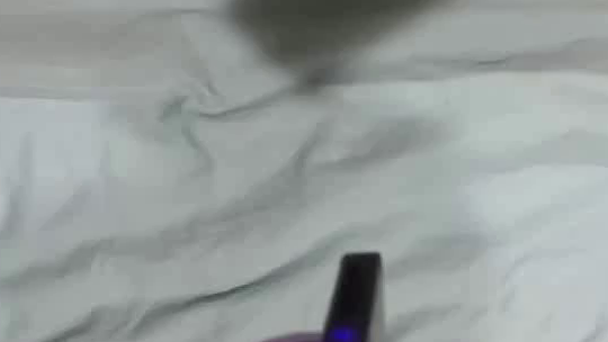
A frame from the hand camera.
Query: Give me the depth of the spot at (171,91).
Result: 58.2 centimetres
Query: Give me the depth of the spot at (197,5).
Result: 58.0 centimetres
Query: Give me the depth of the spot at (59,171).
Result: 58.8 centimetres
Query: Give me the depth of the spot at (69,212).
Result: 58.9 centimetres
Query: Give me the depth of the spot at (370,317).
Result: 13.1 centimetres
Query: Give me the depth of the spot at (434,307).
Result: 58.6 centimetres
